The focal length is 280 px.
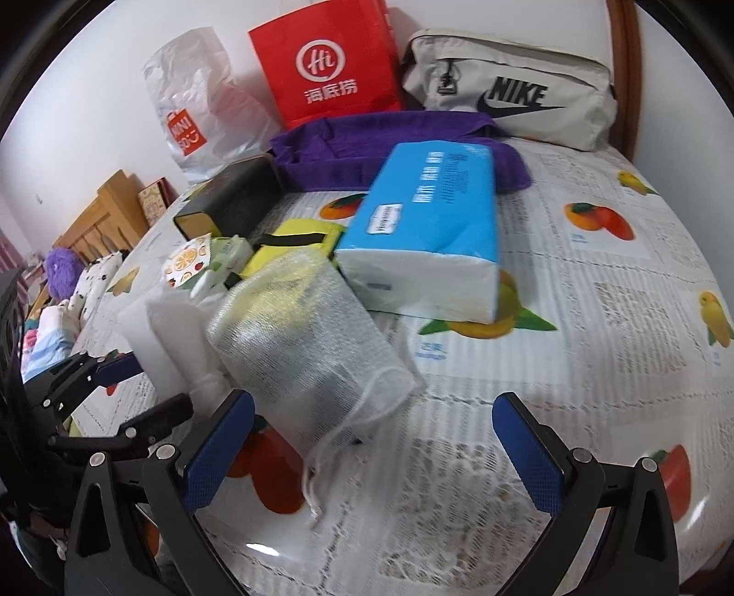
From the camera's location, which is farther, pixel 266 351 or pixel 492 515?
pixel 266 351

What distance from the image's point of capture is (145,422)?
0.106 metres

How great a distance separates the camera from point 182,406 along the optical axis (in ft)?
0.421

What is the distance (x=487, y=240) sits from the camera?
13.2cm

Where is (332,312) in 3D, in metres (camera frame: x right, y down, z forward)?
(-0.022, 0.000, 0.153)

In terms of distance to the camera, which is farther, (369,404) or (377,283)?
(377,283)

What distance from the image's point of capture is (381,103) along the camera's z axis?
1.277 ft

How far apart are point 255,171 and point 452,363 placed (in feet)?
0.933

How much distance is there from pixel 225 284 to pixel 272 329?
80mm

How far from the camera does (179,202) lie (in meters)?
0.459

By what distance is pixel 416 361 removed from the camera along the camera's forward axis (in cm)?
16.0

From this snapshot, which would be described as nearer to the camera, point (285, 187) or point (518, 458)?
point (518, 458)

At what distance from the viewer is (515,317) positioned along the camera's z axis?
16.3 centimetres

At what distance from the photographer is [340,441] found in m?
0.139

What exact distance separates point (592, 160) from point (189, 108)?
2.206 feet

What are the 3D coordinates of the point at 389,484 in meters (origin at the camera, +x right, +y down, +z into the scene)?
(0.008, 0.085, 0.121)

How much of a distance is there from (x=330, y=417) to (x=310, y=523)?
0.061 m

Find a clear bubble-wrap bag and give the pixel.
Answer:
[313, 339]
